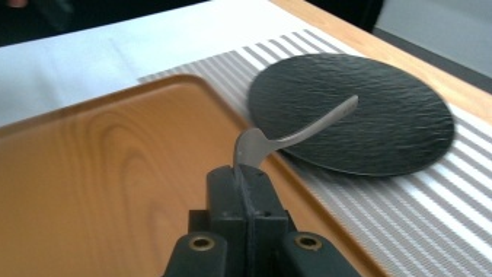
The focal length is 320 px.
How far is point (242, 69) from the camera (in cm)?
42.5
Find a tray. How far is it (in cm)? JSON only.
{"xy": [89, 171], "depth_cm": 30.6}
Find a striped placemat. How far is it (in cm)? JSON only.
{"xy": [430, 219], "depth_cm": 26.4}
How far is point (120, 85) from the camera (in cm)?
40.9
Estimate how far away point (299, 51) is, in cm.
45.3
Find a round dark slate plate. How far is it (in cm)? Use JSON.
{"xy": [392, 137], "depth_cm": 31.5}
